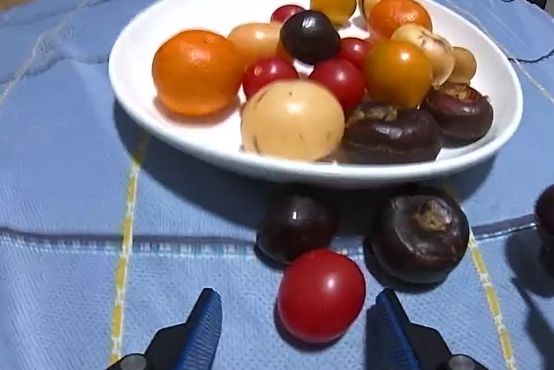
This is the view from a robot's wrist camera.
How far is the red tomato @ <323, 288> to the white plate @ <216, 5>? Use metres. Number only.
0.242

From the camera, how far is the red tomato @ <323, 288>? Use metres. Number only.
0.107

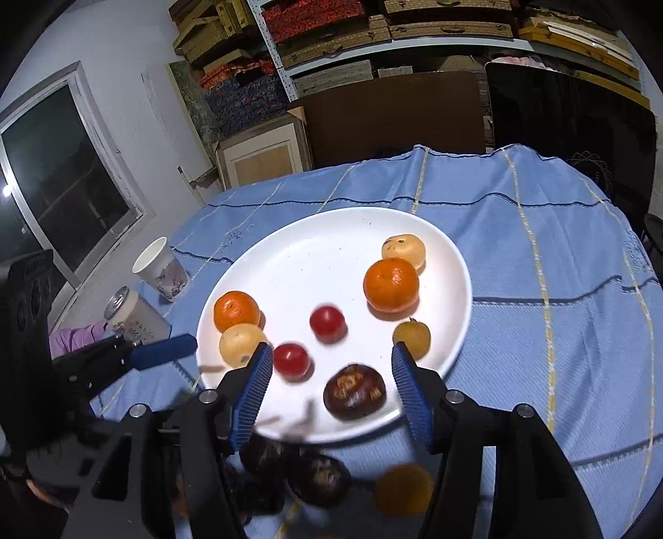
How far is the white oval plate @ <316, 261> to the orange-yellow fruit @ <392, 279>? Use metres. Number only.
0.123

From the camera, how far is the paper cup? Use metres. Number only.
0.298

